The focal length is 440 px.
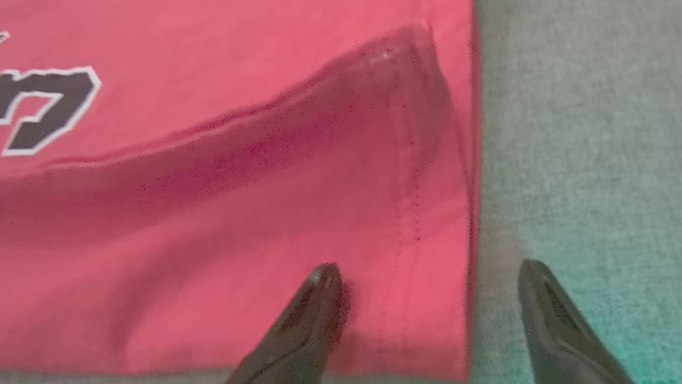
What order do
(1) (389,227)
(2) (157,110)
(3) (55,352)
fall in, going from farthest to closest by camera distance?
(2) (157,110)
(3) (55,352)
(1) (389,227)

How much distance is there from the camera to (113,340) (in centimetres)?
12.9

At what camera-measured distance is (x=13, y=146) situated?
17.9cm

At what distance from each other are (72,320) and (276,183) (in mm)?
69

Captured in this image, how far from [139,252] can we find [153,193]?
17 millimetres

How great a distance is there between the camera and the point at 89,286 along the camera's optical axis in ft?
0.436

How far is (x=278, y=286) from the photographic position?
0.117 meters

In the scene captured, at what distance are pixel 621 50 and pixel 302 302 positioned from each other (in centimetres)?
11.2

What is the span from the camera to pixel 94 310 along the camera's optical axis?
13.1cm

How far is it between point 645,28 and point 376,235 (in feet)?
0.327

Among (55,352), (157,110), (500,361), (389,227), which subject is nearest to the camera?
(500,361)

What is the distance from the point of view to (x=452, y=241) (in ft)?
0.340

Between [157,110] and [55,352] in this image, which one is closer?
[55,352]

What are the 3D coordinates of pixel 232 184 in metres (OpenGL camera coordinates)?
(-0.029, 0.002, -0.127)

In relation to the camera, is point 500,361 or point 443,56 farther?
point 443,56

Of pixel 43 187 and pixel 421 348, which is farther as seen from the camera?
pixel 43 187

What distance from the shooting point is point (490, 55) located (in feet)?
0.435

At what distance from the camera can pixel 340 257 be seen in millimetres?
115

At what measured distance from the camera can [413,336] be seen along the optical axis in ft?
0.312

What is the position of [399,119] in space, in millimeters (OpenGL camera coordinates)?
(14, 17, -107)

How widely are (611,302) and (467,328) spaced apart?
0.111 feet

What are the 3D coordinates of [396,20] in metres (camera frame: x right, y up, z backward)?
(0.018, 0.053, -0.143)

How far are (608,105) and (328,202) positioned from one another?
80 mm
